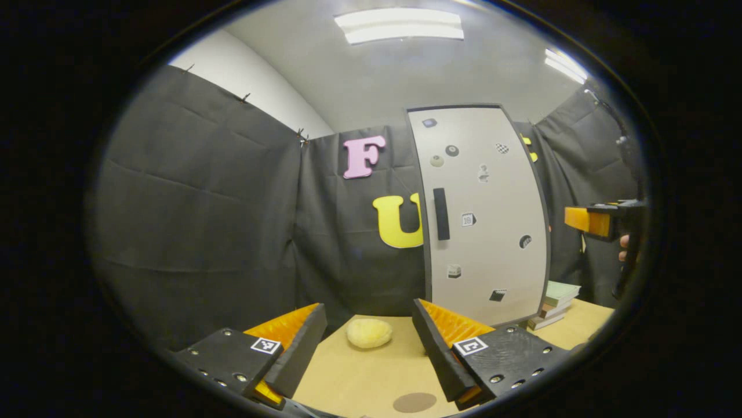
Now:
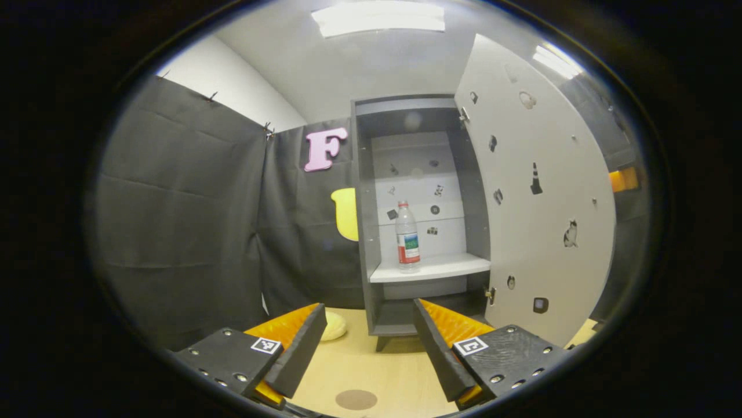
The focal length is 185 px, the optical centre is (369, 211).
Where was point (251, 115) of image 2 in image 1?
[284, 120]
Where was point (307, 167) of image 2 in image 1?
[346, 174]
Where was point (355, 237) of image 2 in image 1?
[399, 244]
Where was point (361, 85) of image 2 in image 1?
[389, 94]
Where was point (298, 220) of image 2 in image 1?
[337, 227]
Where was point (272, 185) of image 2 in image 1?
[310, 191]
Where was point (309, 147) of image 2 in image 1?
[347, 154]
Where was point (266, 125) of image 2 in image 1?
[300, 132]
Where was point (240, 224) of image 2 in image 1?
[275, 229]
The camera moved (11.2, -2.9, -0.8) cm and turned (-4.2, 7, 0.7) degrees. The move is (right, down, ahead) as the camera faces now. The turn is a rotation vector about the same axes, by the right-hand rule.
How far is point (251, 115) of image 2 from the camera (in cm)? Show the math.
In image 1: (284, 120)
Lens distortion: too large to triangulate
Depth by eye ≈ 138.9 cm
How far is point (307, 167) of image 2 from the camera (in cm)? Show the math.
In image 1: (346, 174)
Lens distortion: too large to triangulate
Depth by eye ≈ 110.3 cm
